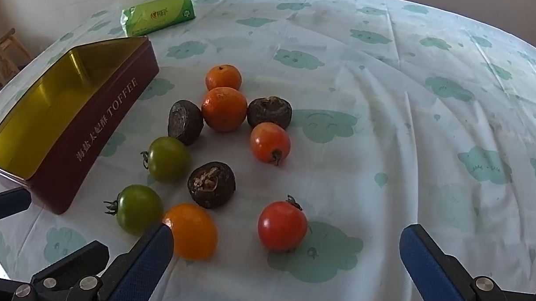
Starting at the camera, which would the arm touch after the shorter straight move, the green tissue pack or the green tomato near <168, 159>? the green tomato
If someone claimed the red tomato near <283, 224> is larger than the green tissue pack, would they be in error? yes
Which of the green tomato near <168, 159> or the green tissue pack would need the larger backdrop to be photographed in full? the green tissue pack
Is it wrong to say the red tomato near <283, 224> isn't to the right of the green tissue pack? yes
Seen from the reverse side of a transparent slide of this photo, which side of the green tomato near <168, 159> is the red tomato near <283, 224> on: left or right? left
With only the camera's flash lighting them and equally reflective surfaces, which should I tell someone will look dimmer, the green tomato near <168, 159> or the green tissue pack? the green tissue pack
